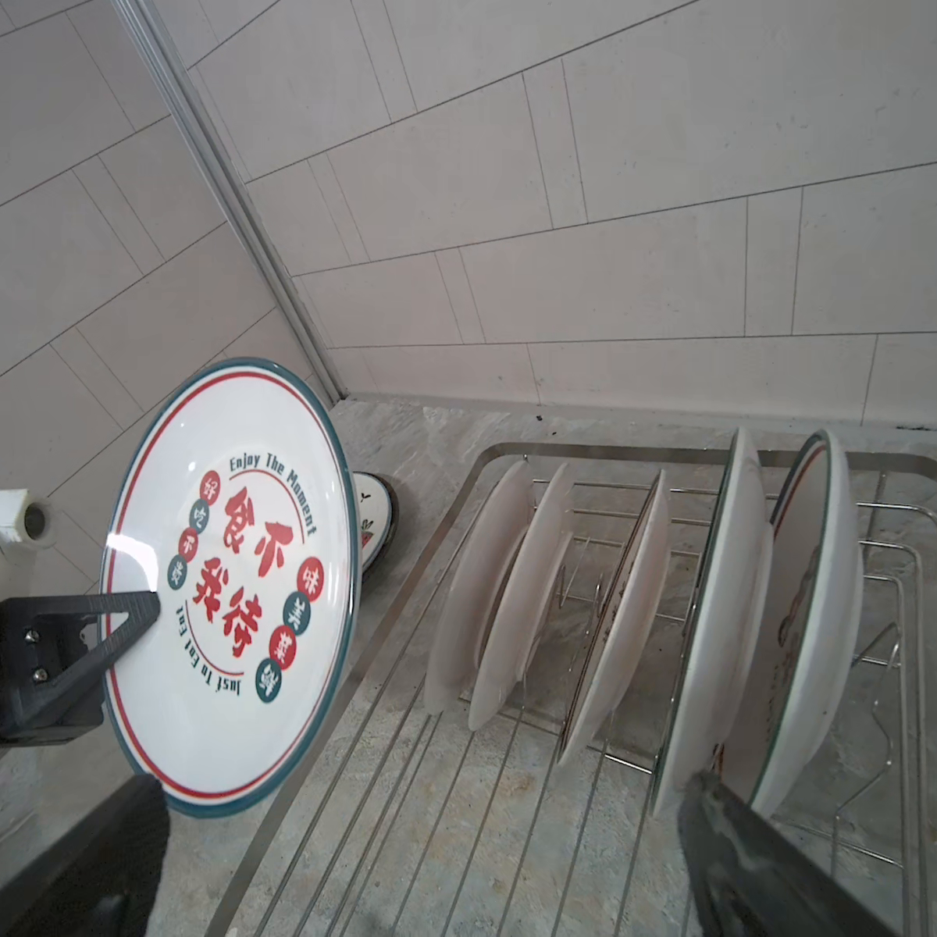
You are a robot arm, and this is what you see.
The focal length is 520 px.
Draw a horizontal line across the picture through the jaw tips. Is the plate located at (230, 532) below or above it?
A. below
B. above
B
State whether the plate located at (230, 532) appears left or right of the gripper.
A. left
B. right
A
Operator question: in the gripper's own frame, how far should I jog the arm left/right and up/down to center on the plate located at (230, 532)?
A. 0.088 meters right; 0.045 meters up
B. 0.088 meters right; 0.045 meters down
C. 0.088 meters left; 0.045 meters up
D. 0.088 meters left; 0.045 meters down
D
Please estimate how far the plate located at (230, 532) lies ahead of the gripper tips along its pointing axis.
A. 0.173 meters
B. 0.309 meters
A
